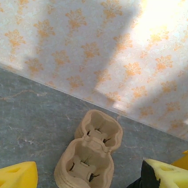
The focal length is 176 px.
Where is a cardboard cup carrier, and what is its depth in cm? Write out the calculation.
Location: (88, 162)
Edges: (68, 144), (113, 170)
Size in the image = sqrt((113 - 68)^2 + (170 - 144)^2) = 52 px
Actual size: about 10.6 cm
Distance from the camera = focal length * actual size / size in the image = 176 * 10.6 / 52 = 35.9 cm
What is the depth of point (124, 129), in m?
0.59
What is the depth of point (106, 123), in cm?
46.3
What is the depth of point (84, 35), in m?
0.49
